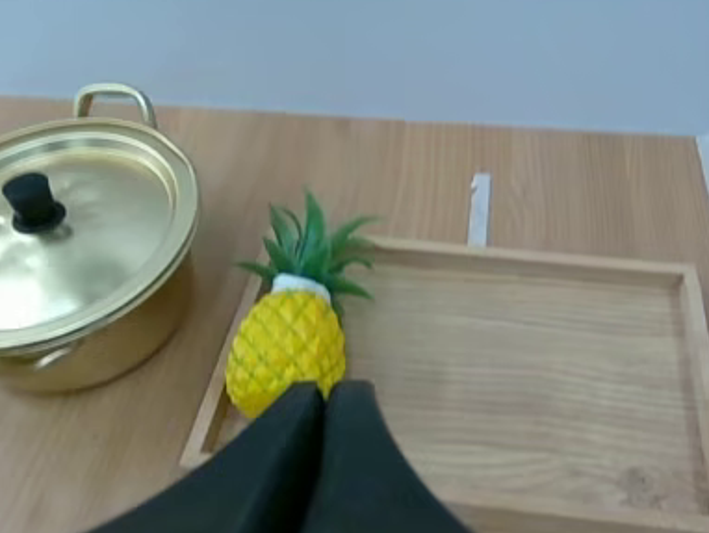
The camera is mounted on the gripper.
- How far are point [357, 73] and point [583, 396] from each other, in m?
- 0.314 m
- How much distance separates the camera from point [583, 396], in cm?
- Looks like 33.4 cm.
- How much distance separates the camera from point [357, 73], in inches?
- Its depth is about 21.4 in.
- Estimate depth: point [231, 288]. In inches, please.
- That's 15.2 in.
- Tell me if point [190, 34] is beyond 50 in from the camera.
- no
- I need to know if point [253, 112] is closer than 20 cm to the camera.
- no
